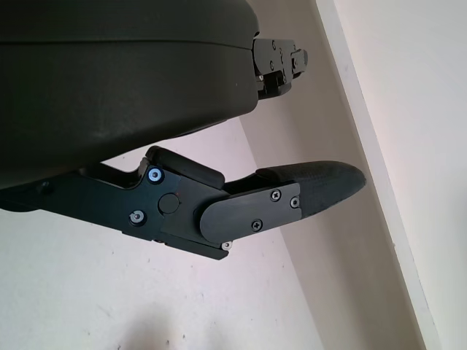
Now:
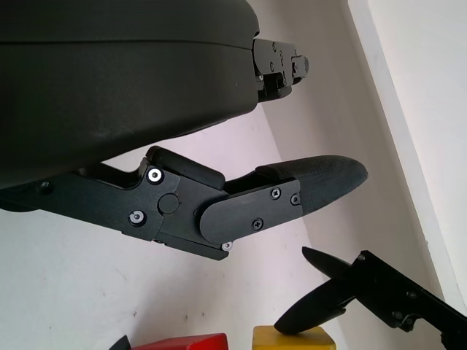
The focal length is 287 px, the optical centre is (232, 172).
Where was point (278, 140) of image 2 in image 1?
[255, 147]
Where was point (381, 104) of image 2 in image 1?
[352, 114]
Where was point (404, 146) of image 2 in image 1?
[373, 154]
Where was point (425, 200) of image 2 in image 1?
[392, 204]
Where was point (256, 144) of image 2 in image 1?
[233, 154]
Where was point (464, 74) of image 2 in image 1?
[426, 86]
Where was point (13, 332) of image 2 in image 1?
out of view
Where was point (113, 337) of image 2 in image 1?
out of view
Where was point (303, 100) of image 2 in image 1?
[278, 109]
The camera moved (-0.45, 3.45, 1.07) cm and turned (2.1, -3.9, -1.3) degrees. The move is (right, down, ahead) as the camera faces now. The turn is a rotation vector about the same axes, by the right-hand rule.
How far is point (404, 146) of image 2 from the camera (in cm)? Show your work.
In image 1: (373, 154)
Lens distortion: small
Corrected for the turn = (373, 154) rotated by (-2.1, 3.9, 1.3) degrees = (398, 168)
Disparity in y = 168 - 146 = 22 px
Pixels from centre = 168 - 172 = -4 px
Depth = (focal length * move down - pixels from centre * move ahead) / disparity = (287 * 3.45 - (-4) * 1.07) / 22 = (990.15 - (-4.28)) / 22 = 994.43 / 22 = 45.2 cm
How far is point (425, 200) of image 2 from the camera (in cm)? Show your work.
In image 1: (392, 204)
Lens distortion: small
Corrected for the turn = (392, 204) rotated by (-2.1, 3.9, 1.3) degrees = (419, 220)
Disparity in y = 220 - 200 = 20 px
Pixels from centre = 220 - 172 = 48 px
Depth = (focal length * move down - pixels from centre * move ahead) / disparity = (287 * 3.45 - 48 * 1.07) / 20 = (990.15 - 51.36) / 20 = 938.79 / 20 = 46.9 cm
